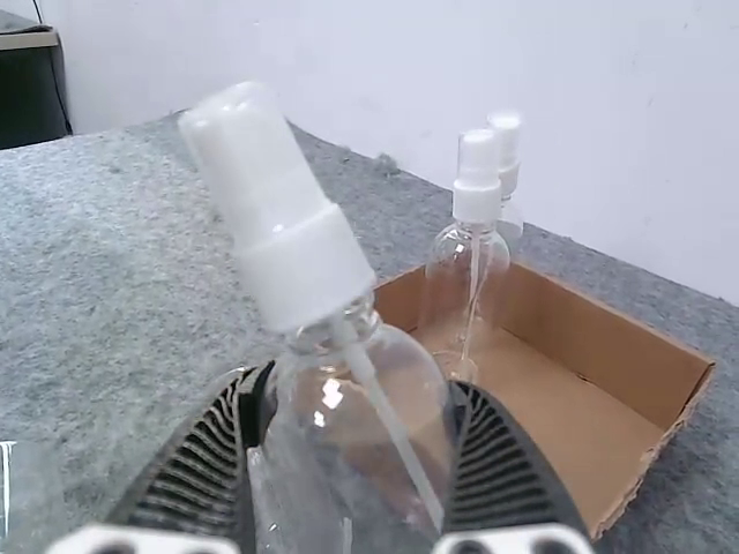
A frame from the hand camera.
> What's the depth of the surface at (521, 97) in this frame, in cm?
45.9 centimetres.
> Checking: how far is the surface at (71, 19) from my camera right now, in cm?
100.9 centimetres.
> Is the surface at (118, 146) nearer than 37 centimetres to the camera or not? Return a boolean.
False
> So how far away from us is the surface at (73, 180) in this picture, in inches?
19.7 inches.
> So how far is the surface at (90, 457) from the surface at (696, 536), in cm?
29.3 centimetres.
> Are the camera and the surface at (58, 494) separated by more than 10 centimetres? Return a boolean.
True
